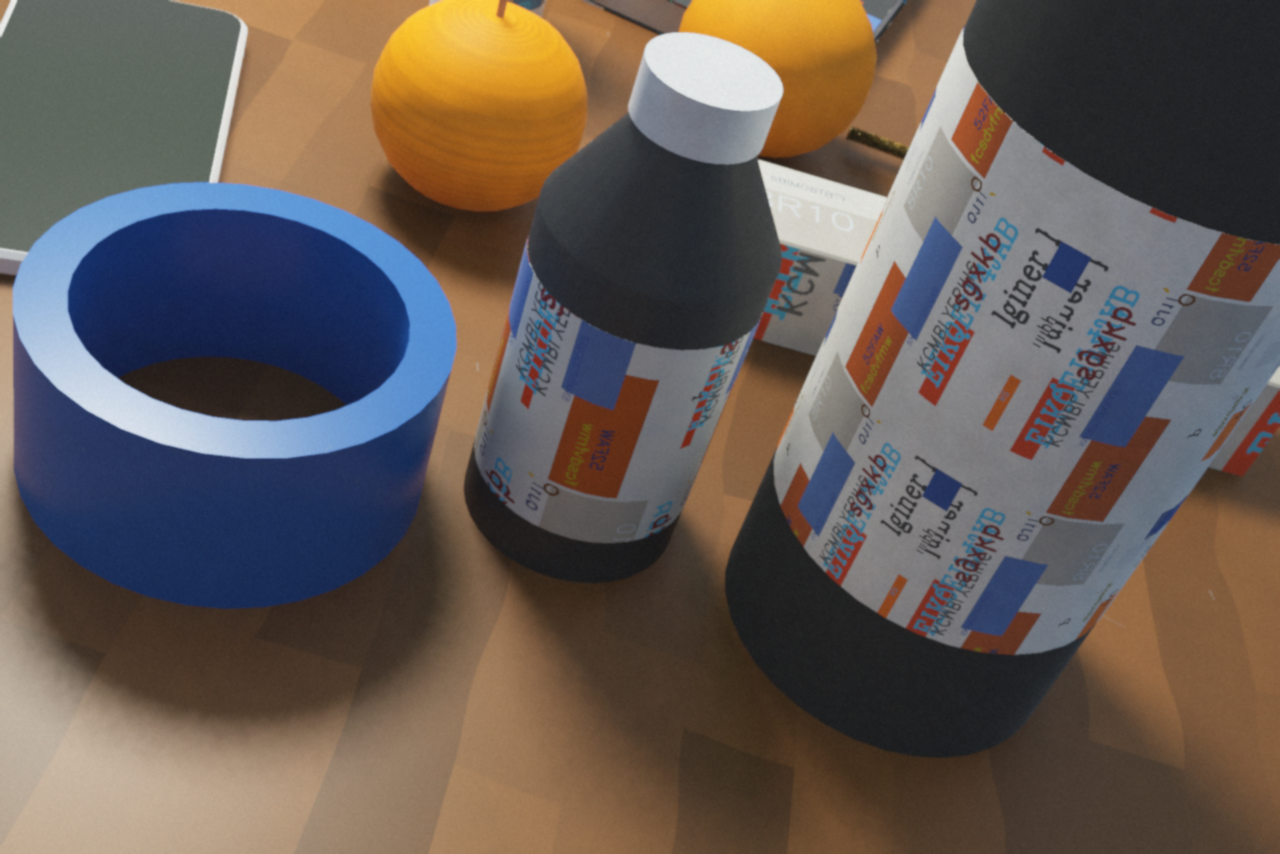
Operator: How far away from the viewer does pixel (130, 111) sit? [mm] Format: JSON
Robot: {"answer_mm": 458}
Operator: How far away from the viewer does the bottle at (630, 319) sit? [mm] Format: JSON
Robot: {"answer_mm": 321}
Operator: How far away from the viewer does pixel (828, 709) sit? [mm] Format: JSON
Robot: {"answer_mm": 360}
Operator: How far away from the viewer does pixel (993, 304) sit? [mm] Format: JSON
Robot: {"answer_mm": 288}
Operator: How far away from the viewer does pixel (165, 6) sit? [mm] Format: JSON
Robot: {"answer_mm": 508}
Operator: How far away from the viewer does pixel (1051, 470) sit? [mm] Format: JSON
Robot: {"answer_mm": 301}
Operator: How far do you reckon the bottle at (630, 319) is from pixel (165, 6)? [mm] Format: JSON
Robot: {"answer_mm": 272}
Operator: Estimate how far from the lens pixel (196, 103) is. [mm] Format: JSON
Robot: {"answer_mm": 471}
